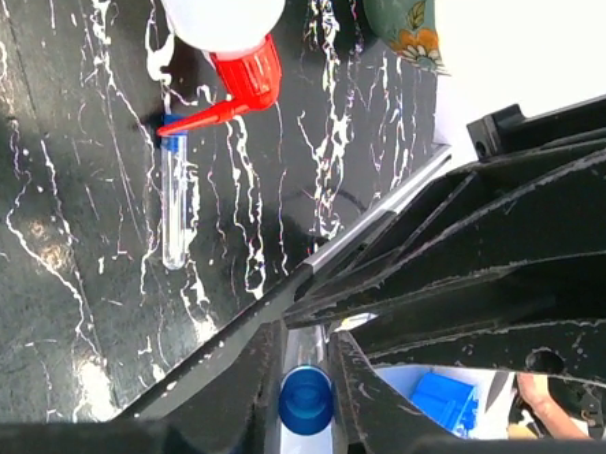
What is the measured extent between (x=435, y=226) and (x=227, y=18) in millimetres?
155

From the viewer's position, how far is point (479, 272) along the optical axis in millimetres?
137

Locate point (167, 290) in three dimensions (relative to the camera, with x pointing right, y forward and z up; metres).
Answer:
(-0.080, 0.318, -0.038)

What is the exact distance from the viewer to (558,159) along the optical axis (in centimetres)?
13.0

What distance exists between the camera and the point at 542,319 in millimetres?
132

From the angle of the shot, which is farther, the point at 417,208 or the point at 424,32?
the point at 424,32

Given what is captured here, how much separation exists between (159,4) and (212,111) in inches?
2.25

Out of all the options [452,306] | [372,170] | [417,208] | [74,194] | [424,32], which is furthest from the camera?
[372,170]

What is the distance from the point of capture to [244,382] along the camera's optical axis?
9.8 cm

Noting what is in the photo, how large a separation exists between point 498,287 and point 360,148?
0.355 m

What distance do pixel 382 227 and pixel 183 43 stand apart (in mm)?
324

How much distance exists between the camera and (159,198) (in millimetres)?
299

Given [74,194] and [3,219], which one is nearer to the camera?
[3,219]

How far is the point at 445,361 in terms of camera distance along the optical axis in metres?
0.150

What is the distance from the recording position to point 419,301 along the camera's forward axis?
0.582 feet

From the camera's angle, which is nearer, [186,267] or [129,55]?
[129,55]

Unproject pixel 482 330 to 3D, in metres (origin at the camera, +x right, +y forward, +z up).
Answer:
(0.049, 0.141, -0.028)

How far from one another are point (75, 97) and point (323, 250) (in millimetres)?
276

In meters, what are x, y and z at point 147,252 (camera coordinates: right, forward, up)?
(-0.087, 0.299, -0.014)

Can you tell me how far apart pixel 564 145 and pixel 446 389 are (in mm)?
760

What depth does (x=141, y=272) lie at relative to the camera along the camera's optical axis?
0.297m

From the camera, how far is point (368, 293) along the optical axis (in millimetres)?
155

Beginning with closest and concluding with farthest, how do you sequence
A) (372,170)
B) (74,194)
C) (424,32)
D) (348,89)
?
(74,194) < (424,32) < (348,89) < (372,170)
